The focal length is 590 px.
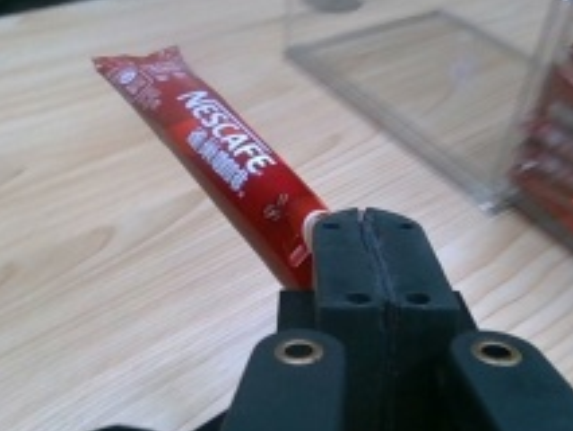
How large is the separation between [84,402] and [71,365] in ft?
0.055

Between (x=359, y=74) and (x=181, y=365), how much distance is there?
0.195 m

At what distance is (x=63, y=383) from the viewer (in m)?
0.202

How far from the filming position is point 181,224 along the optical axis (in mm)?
263

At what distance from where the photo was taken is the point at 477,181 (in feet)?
0.924

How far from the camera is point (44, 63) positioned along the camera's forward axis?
1.189ft

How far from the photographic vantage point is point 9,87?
0.340m

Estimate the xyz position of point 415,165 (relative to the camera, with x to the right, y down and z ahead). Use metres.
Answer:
(0.068, -0.026, 0.306)

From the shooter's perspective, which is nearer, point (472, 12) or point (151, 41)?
point (472, 12)

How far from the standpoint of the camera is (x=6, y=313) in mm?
223

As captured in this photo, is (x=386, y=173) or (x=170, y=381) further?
(x=386, y=173)

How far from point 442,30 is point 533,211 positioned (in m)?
0.095

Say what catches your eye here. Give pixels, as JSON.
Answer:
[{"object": "clear plastic box", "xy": [434, 30]}, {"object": "red Nescafe sachet", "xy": [208, 146]}]

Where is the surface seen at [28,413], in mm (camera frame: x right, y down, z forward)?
(-85, 65, 193)

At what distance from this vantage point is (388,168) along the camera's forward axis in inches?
11.93

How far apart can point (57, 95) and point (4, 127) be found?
39 millimetres

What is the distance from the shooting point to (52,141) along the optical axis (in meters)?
0.304

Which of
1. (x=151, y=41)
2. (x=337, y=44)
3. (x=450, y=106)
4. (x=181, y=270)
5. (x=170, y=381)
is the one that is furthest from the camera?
(x=151, y=41)
